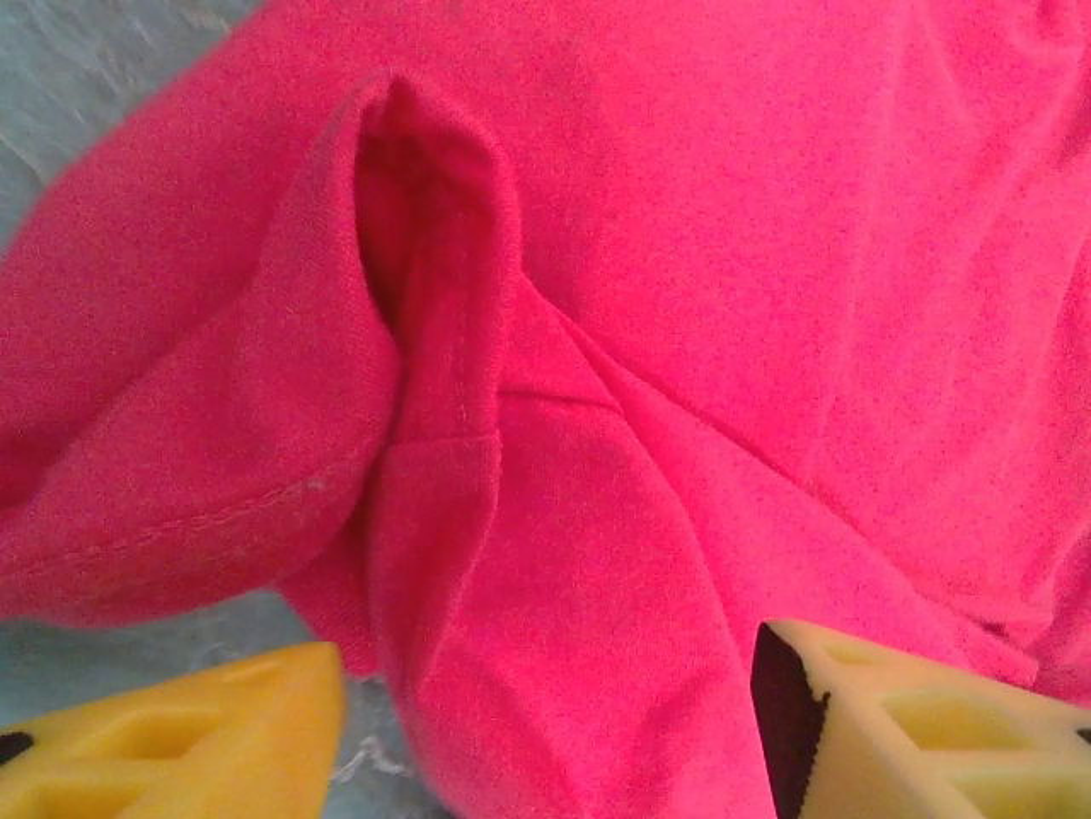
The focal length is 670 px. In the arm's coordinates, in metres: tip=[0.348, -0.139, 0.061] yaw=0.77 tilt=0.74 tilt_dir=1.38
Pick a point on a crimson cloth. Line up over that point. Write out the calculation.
Crimson cloth: at (570, 340)
Going straight down, the gripper lands at: (454, 608)
Error right in the picture ≈ 0.022 m
Error up in the picture ≈ 0.046 m
Picture right, in the arm's axes = (cos(yaw), sin(yaw)) = (cos(0.77), sin(0.77)) = (0.718, 0.696)
Picture up, in the arm's axes = (-sin(yaw), cos(yaw)) = (-0.696, 0.718)
Move = error right * picture right + error up * picture up = 0.022 * (0.718, 0.696) + 0.046 * (-0.696, 0.718) = (-0.016, 0.048) m
Goal = tip + move = (0.348, -0.139) + (-0.016, 0.048) = (0.332, -0.091) m
Length of the move = sqrt((-0.016)^2 + 0.048^2) = 0.051 m
Lined up already (within 0.02 m)? 0.051 >= 0.02, so no
